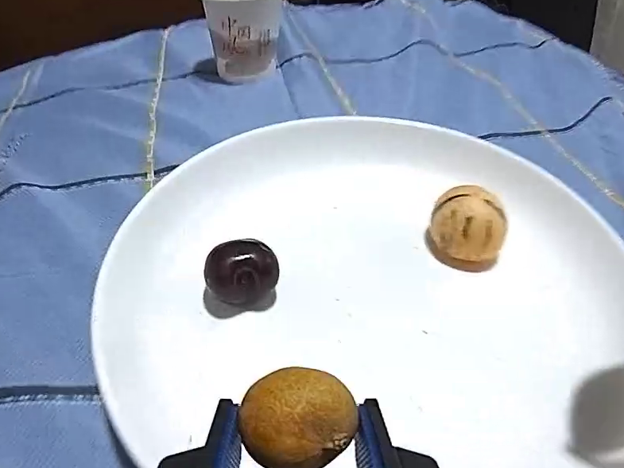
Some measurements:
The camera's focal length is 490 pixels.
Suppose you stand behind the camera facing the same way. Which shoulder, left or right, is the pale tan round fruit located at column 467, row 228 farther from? left
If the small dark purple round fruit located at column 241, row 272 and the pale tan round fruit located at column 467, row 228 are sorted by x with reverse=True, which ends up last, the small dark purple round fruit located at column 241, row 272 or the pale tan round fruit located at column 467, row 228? the small dark purple round fruit
